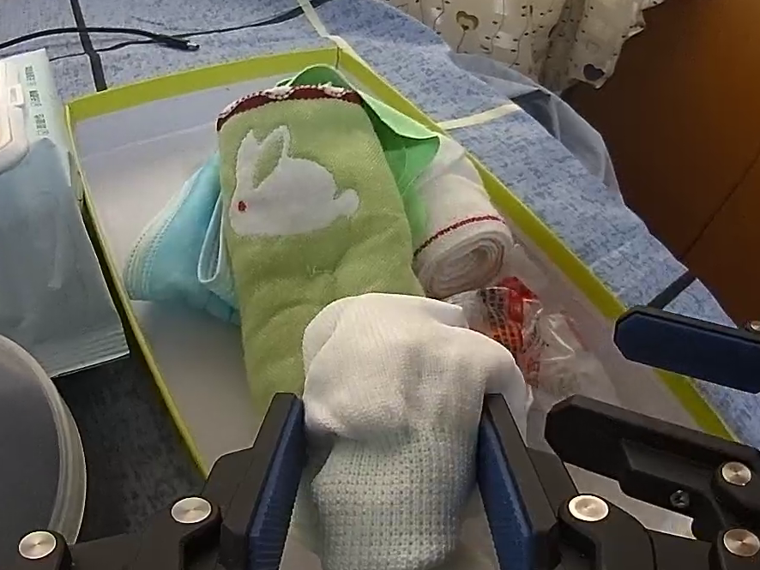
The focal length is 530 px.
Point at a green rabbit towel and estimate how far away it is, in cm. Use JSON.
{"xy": [317, 228], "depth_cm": 16.0}
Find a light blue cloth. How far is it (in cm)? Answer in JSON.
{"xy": [179, 259], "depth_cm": 16.9}
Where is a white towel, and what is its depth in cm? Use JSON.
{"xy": [465, 239], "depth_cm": 17.6}
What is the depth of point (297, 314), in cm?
15.2
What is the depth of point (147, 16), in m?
0.330
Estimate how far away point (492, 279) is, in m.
0.188
